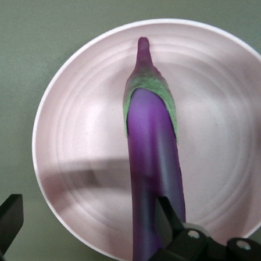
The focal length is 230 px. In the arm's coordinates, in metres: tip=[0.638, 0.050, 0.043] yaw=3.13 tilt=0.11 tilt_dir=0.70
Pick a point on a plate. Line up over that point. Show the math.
Plate: pixel (84, 128)
Where the gripper would land: (95, 186)
Error right in the picture ≈ -0.008 m
Error up in the picture ≈ 0.053 m
Picture right, in the arm's axes = (cos(yaw), sin(yaw)) = (cos(3.13), sin(3.13)) = (-1.000, 0.012)
Picture up, in the arm's axes = (-sin(yaw), cos(yaw)) = (-0.012, -1.000)
Move = error right × picture right + error up × picture up = -0.008 × (-1.000, 0.012) + 0.053 × (-0.012, -1.000) = (0.007, -0.053) m
New position = tip + move = (0.638, 0.050) + (0.007, -0.053) = (0.645, -0.003) m
Length of the move = √(0.007² + (-0.053)²) = 0.053 m
Lined up to begin with (within 0.02 m)? 0.053 ≥ 0.02, so no
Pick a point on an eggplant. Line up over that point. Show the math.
Eggplant: pixel (151, 138)
Where the gripper would land: (95, 186)
Error right in the picture ≈ 0.042 m
Error up in the picture ≈ 0.054 m
Picture right, in the arm's axes = (cos(yaw), sin(yaw)) = (cos(3.13), sin(3.13)) = (-1.000, 0.012)
Picture up, in the arm's axes = (-sin(yaw), cos(yaw)) = (-0.012, -1.000)
Move = error right × picture right + error up × picture up = 0.042 × (-1.000, 0.012) + 0.054 × (-0.012, -1.000) = (-0.043, -0.053) m
New position = tip + move = (0.638, 0.050) + (-0.043, -0.053) = (0.595, -0.003) m
Length of the move = √((-0.043)² + (-0.053)²) = 0.068 m
Lined up to begin with (within 0.02 m)? 0.068 ≥ 0.02, so no
